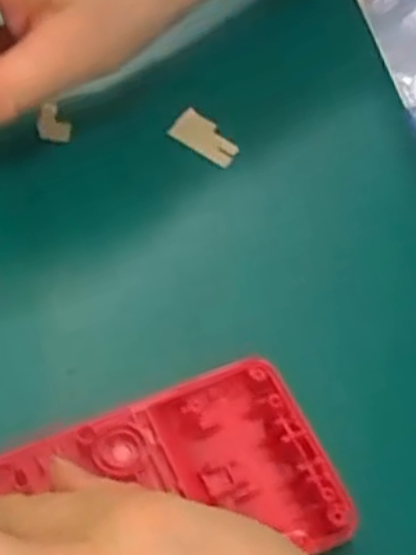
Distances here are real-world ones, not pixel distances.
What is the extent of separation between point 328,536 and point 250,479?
2.8cm

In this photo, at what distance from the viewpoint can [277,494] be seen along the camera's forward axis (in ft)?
0.805

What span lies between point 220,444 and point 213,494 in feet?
0.055

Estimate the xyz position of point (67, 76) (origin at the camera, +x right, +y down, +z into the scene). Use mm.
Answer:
(-46, -65, 277)

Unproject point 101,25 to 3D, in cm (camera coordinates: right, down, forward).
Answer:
(-3.5, -8.2, 27.8)

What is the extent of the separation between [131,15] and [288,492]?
0.161 m

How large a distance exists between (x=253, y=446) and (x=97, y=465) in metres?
0.048

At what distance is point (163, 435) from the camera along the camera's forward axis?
25.4 cm

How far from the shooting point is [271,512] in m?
0.242

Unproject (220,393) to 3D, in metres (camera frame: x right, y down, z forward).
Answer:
(0.004, 0.036, 0.261)

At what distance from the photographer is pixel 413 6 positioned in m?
0.675

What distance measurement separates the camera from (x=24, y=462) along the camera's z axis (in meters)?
0.241

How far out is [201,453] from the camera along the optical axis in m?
0.253

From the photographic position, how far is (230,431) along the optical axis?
10.19 inches

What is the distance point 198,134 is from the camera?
0.333 m

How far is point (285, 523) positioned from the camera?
0.239m
